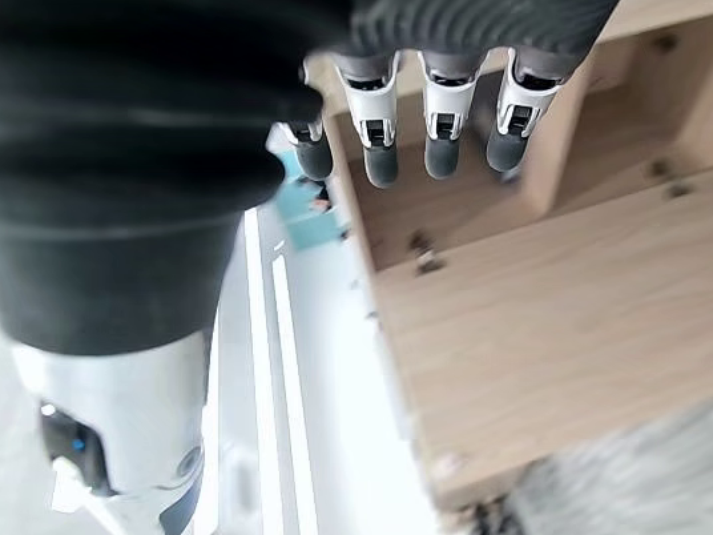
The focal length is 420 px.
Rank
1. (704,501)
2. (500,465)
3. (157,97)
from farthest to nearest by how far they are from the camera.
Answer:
(704,501)
(500,465)
(157,97)

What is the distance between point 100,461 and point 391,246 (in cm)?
69.3

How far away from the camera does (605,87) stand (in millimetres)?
945

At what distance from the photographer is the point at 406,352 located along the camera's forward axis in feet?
2.444

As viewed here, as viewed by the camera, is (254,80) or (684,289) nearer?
(254,80)

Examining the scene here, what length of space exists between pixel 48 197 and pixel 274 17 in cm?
4.5

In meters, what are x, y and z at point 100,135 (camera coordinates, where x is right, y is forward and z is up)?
(-0.037, 0.062, 0.019)

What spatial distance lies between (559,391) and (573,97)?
18.74 inches

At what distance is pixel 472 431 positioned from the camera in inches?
27.64

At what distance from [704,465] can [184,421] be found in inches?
57.56

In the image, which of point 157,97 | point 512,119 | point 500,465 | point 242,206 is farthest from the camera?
point 500,465

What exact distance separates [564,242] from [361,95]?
2.461 feet

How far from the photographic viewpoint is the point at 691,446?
113.5 cm

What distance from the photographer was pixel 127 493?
152mm

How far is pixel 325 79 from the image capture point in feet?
1.592

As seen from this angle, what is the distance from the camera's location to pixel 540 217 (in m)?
0.811

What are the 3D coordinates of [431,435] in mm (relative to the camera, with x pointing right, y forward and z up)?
(127, 702, -282)

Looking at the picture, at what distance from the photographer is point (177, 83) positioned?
0.062m

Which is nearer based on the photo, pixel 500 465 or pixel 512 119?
pixel 512 119

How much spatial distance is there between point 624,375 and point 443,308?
1.074 ft

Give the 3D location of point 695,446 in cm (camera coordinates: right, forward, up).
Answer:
(92.1, 112.3, -48.7)

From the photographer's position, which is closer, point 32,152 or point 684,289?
point 32,152

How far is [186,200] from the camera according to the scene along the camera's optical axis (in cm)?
7.6
